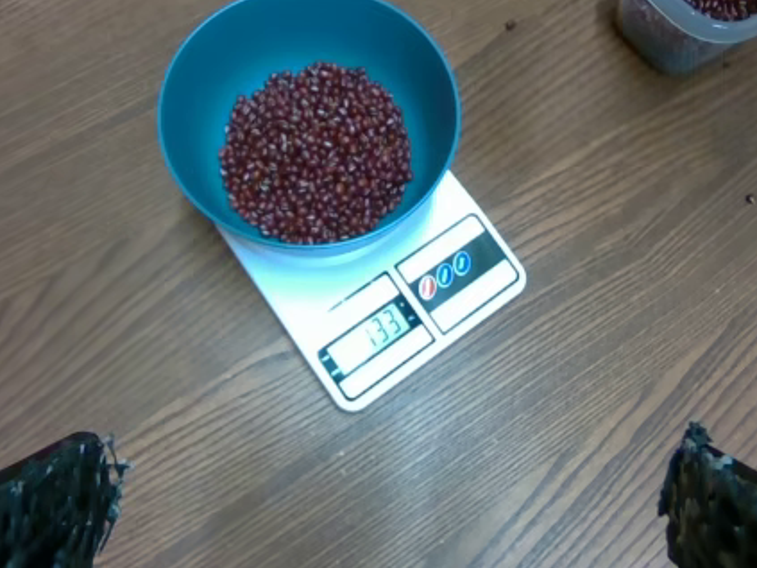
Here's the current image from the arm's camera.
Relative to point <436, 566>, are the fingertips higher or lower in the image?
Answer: higher
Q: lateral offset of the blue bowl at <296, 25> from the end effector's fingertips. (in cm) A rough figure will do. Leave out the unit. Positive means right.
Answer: -6
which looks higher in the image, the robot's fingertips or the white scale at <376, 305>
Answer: the white scale at <376, 305>
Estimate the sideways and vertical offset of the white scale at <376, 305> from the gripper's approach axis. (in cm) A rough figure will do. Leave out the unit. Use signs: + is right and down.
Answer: (-1, 12)
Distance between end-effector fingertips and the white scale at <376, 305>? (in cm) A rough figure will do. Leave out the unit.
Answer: 28
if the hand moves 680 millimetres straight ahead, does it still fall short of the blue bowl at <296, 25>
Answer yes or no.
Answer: no
